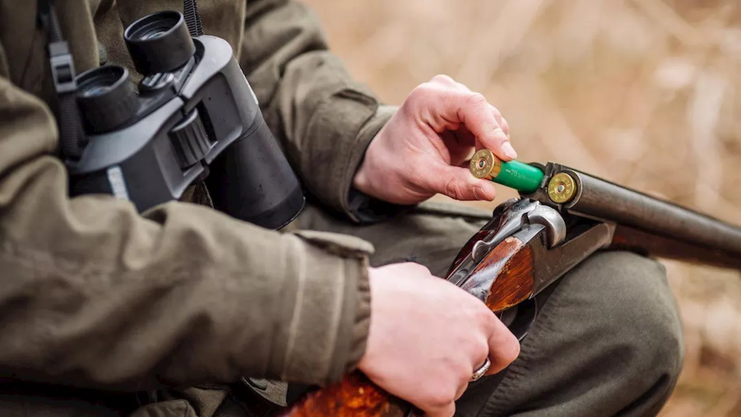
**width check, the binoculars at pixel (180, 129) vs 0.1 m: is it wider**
yes

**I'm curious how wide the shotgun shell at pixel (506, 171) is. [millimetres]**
Maybe 20 mm.

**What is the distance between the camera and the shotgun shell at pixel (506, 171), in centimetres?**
Depth: 87.1 cm.

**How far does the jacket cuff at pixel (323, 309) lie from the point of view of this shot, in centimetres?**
I'd estimate 69.7 cm.

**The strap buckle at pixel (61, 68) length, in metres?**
0.033 m.

